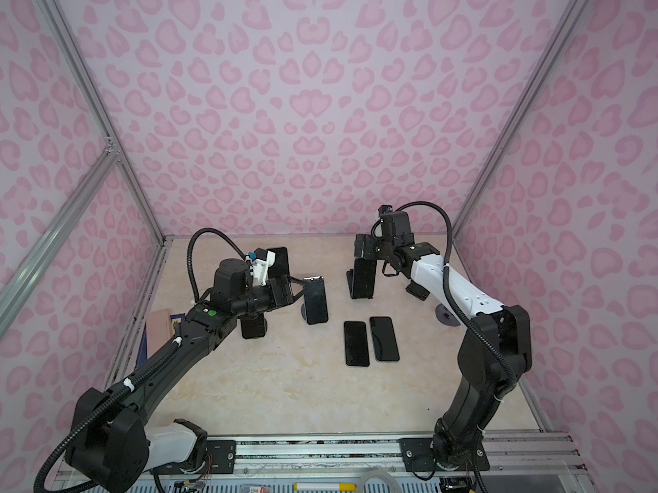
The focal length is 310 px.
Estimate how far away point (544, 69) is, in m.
0.788
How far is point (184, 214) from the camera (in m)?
1.175
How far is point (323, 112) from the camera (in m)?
0.906
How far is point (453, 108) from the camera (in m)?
0.898
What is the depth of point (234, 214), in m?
1.177
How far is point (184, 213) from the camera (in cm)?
117.1
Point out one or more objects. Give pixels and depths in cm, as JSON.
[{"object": "left diagonal aluminium strut", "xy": [114, 152], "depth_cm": 91.3}]
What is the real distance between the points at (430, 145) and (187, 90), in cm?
75.2
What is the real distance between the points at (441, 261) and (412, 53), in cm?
56.8
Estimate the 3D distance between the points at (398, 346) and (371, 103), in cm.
72.2
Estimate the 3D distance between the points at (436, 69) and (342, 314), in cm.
74.9
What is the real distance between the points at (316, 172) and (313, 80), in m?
0.285
